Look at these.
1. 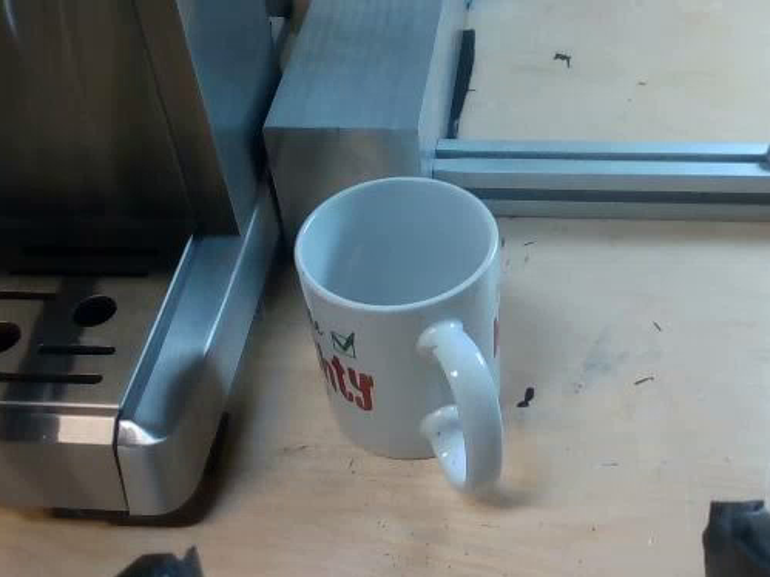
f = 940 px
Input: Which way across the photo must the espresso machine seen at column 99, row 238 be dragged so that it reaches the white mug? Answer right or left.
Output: right
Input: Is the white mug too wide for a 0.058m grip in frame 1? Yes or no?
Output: yes
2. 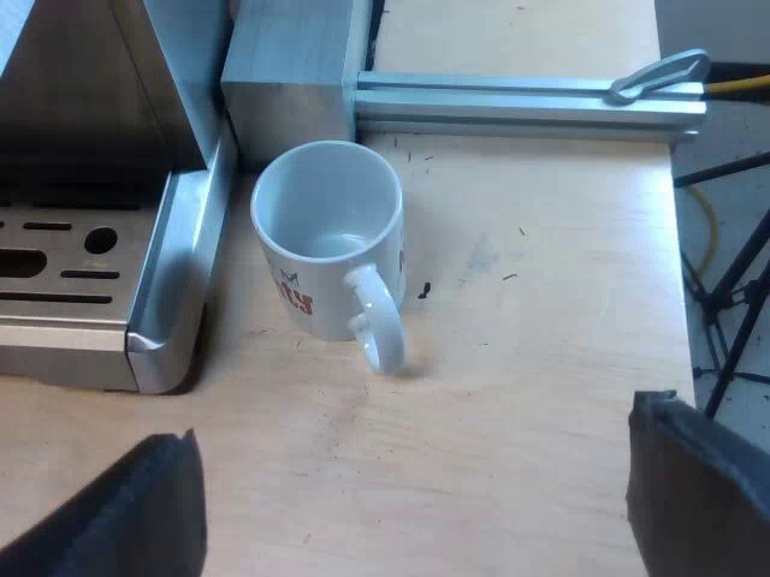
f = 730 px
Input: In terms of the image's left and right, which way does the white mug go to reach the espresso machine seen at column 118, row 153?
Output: left
